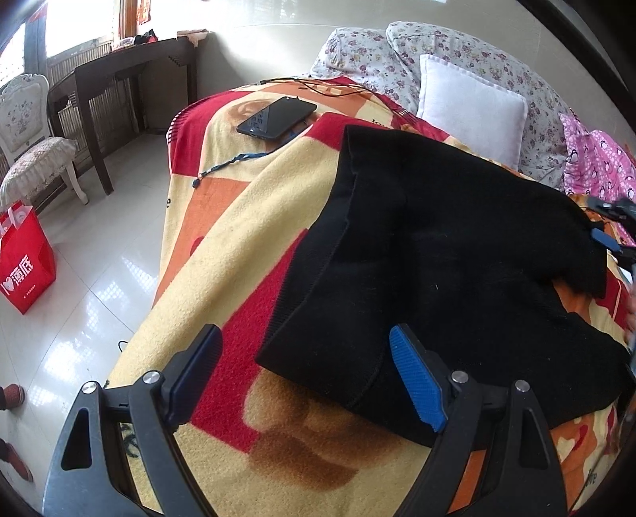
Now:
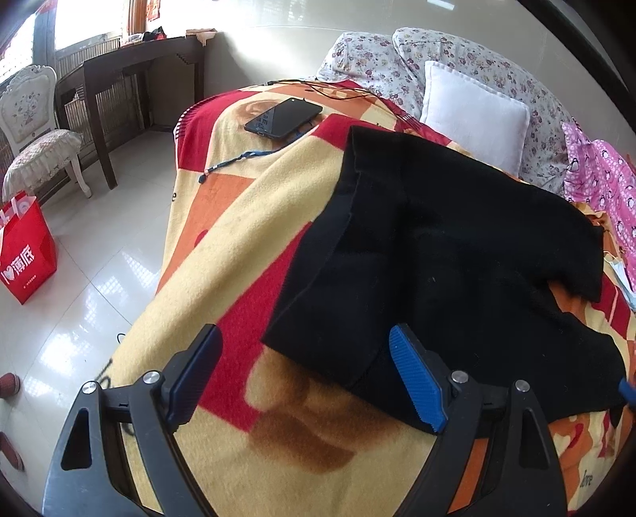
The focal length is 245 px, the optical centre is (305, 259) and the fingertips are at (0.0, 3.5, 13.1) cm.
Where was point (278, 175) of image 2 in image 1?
[271, 180]
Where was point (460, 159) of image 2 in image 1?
[459, 155]
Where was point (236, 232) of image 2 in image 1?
[228, 244]
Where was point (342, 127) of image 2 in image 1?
[336, 126]
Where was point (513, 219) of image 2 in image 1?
[516, 218]
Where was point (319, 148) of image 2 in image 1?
[313, 149]
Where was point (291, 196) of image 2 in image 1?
[285, 202]
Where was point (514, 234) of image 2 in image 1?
[518, 234]
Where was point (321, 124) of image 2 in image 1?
[315, 123]
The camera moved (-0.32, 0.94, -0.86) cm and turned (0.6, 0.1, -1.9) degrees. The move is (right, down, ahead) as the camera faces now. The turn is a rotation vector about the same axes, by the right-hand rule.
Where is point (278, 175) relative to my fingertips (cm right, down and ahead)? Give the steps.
Same point in image 1: (271, 180)
Lens distortion: small
Without the rotation = (271, 180) rotated by (-0.6, -0.1, 1.9) degrees = (273, 182)
Shift in y = 182 − 175 = 7 px, too small to triangulate
Depth ≈ 22.0 cm
Right of the camera ≈ -2.6 cm
Down from the camera ≈ -7.9 cm
Offset = (right, down, depth) − fingertips = (-2.6, -7.9, 22.0) − (0.0, 3.5, 13.1) = (-2.6, -11.4, 8.9) cm
Is that point where the fingertips would close? no
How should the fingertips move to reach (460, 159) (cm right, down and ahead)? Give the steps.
Same point in image 1: (459, 155)
Lens distortion: too large to triangulate
Depth ≈ 20.7 cm
Right of the camera ≈ 16.6 cm
Down from the camera ≈ -10.7 cm
Offset = (right, down, depth) − fingertips = (16.6, -10.7, 20.7) − (0.0, 3.5, 13.1) = (16.6, -14.2, 7.6) cm
Is that point where the fingertips would close? no
